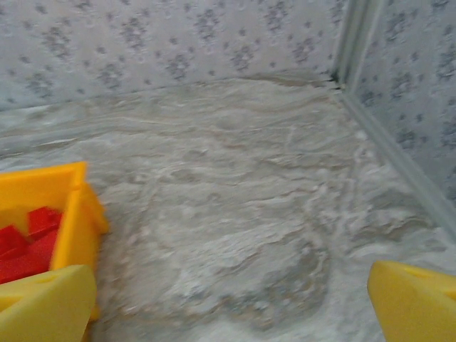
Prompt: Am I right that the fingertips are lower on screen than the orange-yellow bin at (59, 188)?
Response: Yes.

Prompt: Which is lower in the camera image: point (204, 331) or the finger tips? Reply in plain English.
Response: In the camera image, point (204, 331) appears lower than the finger tips.

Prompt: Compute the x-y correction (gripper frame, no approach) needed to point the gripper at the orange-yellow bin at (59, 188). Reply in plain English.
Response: To center the orange-yellow bin at (59, 188) on the tool axis, the gripper moves 6.8 inches to the left and 2.5 inches down.

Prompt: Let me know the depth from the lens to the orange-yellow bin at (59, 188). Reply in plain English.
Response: The orange-yellow bin is at a depth of 11.0 inches.

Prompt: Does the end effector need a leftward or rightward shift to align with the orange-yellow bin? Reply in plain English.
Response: With the gripper as reference, the orange-yellow bin sits to the left.

